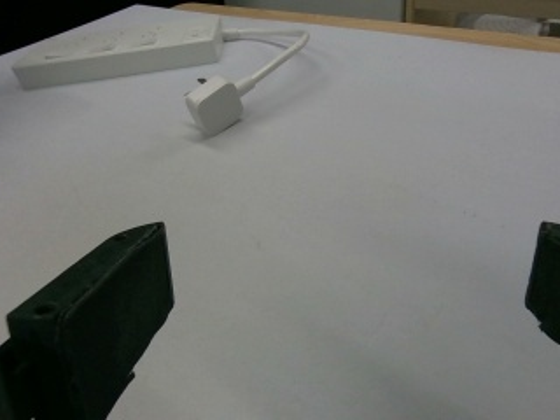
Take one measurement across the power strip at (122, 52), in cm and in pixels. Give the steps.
True size ≈ 21.5 cm
Opposite edges: (12, 68), (220, 38)
Size in pixels = √((220 - 12)² + (68 - 38)²) = 210 px
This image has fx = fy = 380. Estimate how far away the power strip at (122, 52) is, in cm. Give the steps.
Distance = focal length × true size / size in pixels = 380 × 21.5 / 210 = 38.9 cm
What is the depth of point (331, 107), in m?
0.306
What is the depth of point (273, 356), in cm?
15.7
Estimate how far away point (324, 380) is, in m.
0.147
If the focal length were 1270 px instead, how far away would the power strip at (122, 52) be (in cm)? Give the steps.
Distance = focal length × true size / size in pixels = 1270 × 21.5 / 210 = 130.0 cm
